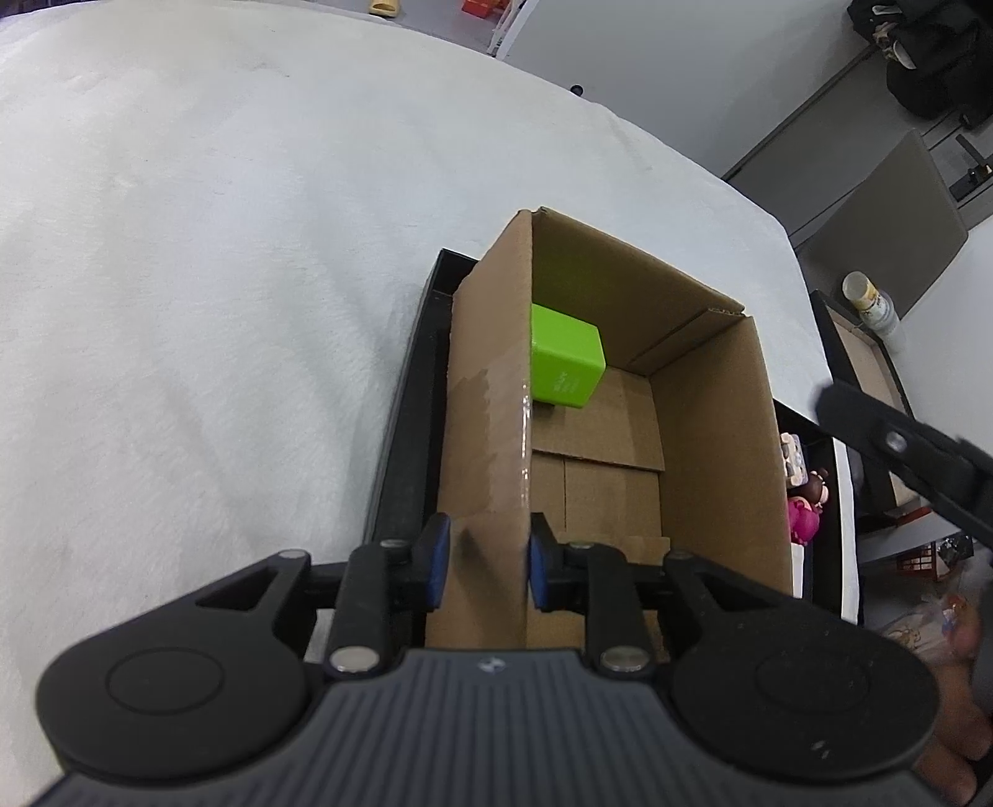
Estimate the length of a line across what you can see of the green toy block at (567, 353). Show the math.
Actual size ≈ 4.7 cm
Opposite edges: (567, 406), (568, 315)
Size in pixels = √((568 − 567)² + (406 − 315)²) = 91 px
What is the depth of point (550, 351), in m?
0.212
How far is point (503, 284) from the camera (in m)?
0.180
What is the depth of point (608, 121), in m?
0.480
